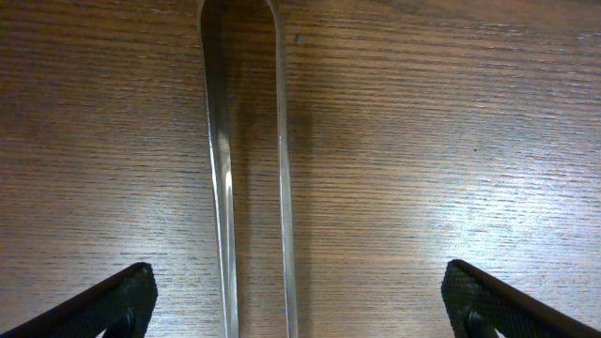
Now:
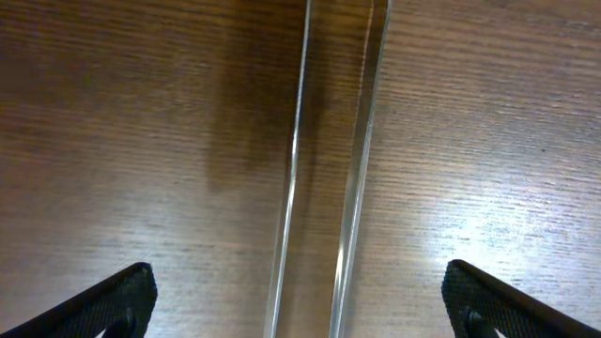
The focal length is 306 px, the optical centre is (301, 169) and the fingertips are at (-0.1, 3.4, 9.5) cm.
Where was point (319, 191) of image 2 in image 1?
[258, 198]
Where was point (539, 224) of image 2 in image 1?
[481, 220]
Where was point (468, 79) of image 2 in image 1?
[388, 85]
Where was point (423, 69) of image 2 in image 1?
[341, 79]
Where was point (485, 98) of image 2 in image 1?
[409, 102]
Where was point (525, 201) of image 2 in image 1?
[464, 199]
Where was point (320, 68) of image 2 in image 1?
[238, 84]
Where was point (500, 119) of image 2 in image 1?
[426, 122]
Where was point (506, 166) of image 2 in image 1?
[440, 167]
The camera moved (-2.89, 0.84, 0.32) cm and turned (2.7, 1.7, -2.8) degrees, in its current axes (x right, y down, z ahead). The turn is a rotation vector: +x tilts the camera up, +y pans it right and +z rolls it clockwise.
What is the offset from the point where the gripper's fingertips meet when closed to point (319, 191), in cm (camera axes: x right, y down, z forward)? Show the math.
Same point in image 1: (258, 198)
Lens distortion: small
With the camera's turn undone = (258, 198) rotated by (-2.7, -1.7, 2.8) degrees = (247, 210)
Parallax in x = 247 − 319 = -72 px
Pixels from centre = 247 − 301 = -54 px
Depth = (focal length × move right − pixels from centre × move ahead) / parallax = (306 × (-2.89) − (-54) × 0.32) / (-72) = (-884.34 − (-17.28)) / (-72) = -867.06 / (-72) = 12.0 cm
Right of the camera = (x − centre x) × depth / focal length = (319 − 301) × 12.0 / 306 = 0.7 cm
Down from the camera = (y − centre y) × depth / focal length = (191 − 169) × 12.0 / 306 = 0.9 cm
Offset = (right, down, depth) − fingertips = (0.7, 0.9, 12.0) − (-0.1, 3.4, 9.5) = (0.8, -2.5, 2.5) cm
Between the fingers? no
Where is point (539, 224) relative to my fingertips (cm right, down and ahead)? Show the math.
Same point in image 1: (481, 220)
Lens distortion: small
With the camera's turn undone = (481, 220) rotated by (-2.7, -1.7, 2.8) degrees = (468, 242)
Parallax in x = 468 − 539 = -71 px
Pixels from centre = 468 − 301 = 167 px
Depth = (focal length × move right − pixels from centre × move ahead) / parallax = (306 × (-2.89) − 167 × 0.32) / (-71) = (-884.34 − 53.44) / (-71) = -937.78 / (-71) = 13.2 cm
Right of the camera = (x − centre x) × depth / focal length = (539 − 301) × 13.2 / 306 = 10.3 cm
Down from the camera = (y − centre y) × depth / focal length = (224 − 169) × 13.2 / 306 = 2.4 cm
Offset = (right, down, depth) − fingertips = (10.3, 2.4, 13.2) − (-0.1, 3.4, 9.5) = (10.4, -1.0, 3.7) cm
Between the fingers? no
